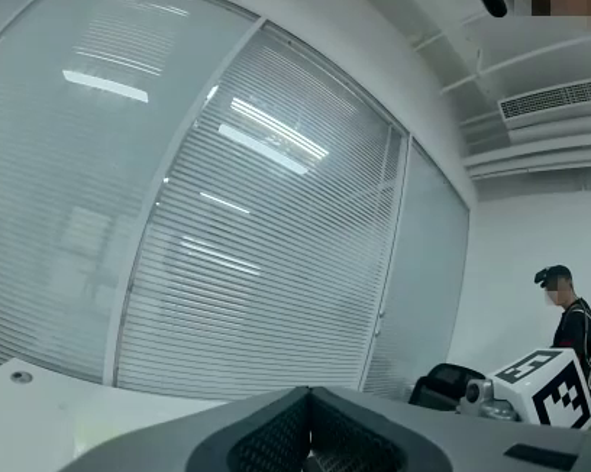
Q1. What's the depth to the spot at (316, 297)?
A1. approx. 83.3 centimetres

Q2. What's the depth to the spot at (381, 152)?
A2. approx. 113.8 centimetres

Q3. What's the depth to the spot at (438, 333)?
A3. approx. 127.2 centimetres

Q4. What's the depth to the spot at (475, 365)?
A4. approx. 116.6 centimetres

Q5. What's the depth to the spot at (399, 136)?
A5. approx. 124.8 centimetres

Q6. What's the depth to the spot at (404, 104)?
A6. approx. 130.0 centimetres

